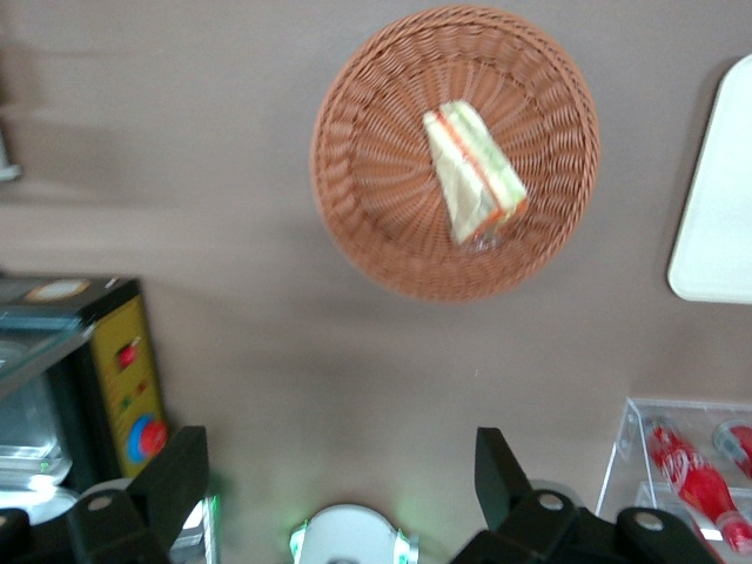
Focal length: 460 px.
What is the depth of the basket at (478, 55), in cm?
45.5
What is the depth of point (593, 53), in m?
0.474
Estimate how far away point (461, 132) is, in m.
0.450
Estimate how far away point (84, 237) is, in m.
0.576
